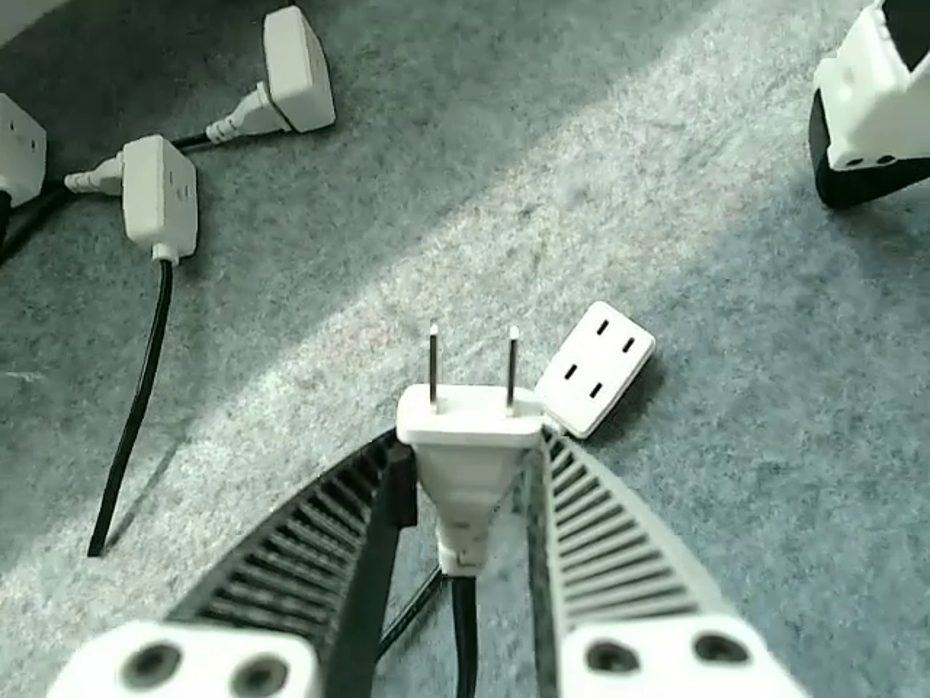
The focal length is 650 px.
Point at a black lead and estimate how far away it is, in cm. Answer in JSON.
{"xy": [151, 349], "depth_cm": 28.1}
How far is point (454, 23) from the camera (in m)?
0.334
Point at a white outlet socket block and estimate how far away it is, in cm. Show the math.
Location: (596, 368)
Edge pixels: (556, 419), (628, 319)
Apparent size = sqrt((628 - 556)**2 + (419 - 319)**2) = 123 px
True size ~ 4.9 cm
Depth = focal length * true size / apparent size = 650 * 4.9 / 123 = 25.9 cm
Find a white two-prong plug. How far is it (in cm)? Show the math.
Location: (462, 419)
Edge pixels: (395, 431), (509, 481)
Apparent size = sqrt((509 - 395)**2 + (481 - 431)**2) = 124 px
True size ~ 2.2 cm
Depth = focal length * true size / apparent size = 650 * 2.2 / 124 = 11.5 cm
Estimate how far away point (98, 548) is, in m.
0.270
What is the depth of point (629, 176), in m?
0.299
